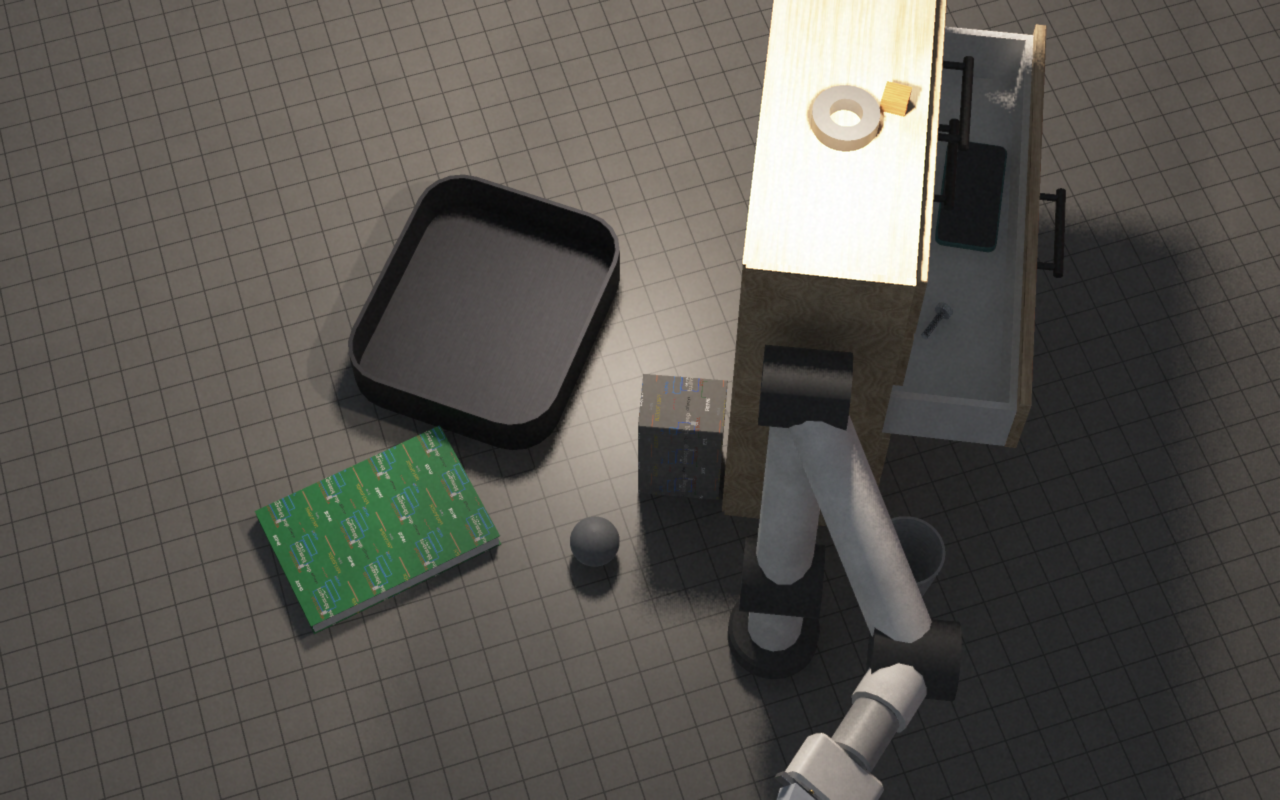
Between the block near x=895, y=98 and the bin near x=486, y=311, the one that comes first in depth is the block.
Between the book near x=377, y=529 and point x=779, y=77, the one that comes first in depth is point x=779, y=77.
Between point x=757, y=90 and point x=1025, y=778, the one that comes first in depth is point x=1025, y=778.
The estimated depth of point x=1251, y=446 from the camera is 2.42 m.
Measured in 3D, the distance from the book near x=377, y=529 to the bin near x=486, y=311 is 0.32 m.
